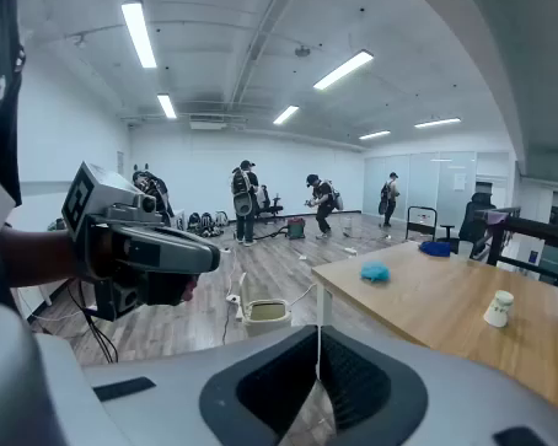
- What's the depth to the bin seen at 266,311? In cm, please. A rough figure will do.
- about 107 cm
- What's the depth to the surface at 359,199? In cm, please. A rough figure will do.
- about 733 cm
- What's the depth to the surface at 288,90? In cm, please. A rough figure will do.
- about 425 cm
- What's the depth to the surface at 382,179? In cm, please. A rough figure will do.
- about 596 cm
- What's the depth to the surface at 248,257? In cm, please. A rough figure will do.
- about 305 cm
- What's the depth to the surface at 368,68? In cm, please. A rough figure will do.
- about 300 cm
